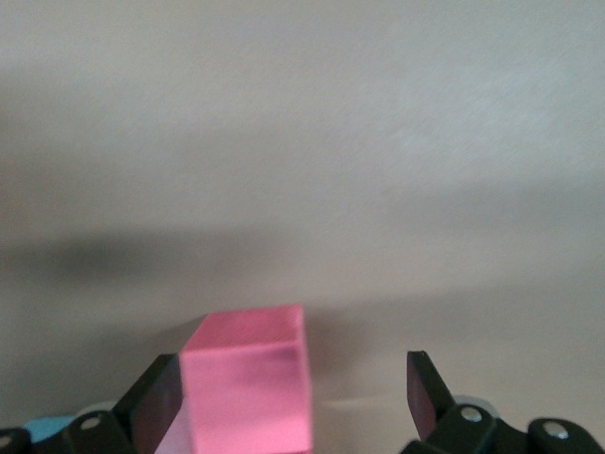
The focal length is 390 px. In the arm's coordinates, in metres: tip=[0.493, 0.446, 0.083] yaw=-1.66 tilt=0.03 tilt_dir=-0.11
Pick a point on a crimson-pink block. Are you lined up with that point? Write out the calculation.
Crimson-pink block: pixel (249, 373)
Where the gripper would land: (298, 331)
Error right in the image ≈ -0.024 m
Error up in the image ≈ -0.017 m
Image right, in the arm's axes = (cos(yaw), sin(yaw)) = (cos(-1.66), sin(-1.66)) = (-0.089, -0.996)
Image up, in the arm's axes = (-sin(yaw), cos(yaw)) = (0.996, -0.089)
Move = error right × image right + error up × image up = -0.024 × (-0.089, -0.996) + (-0.017) × (0.996, -0.089) = (-0.015, 0.025) m
Goal = tip + move = (0.493, 0.446) + (-0.015, 0.025) = (0.478, 0.471) m
Distance to move = √((-0.015)² + 0.025²) = 0.029 m
Lined up (within 0.02 m)? 0.029 ≥ 0.02, so no
